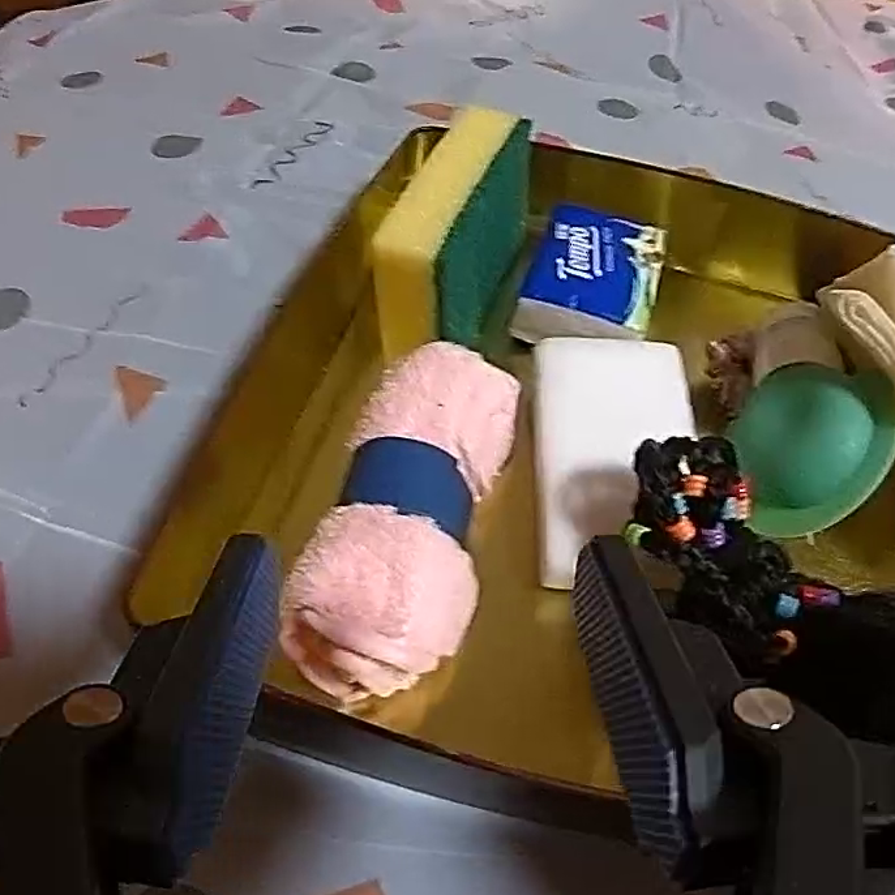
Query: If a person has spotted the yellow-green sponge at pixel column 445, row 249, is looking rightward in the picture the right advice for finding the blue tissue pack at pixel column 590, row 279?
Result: Yes
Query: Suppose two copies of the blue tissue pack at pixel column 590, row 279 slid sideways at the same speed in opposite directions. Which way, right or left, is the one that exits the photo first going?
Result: Right
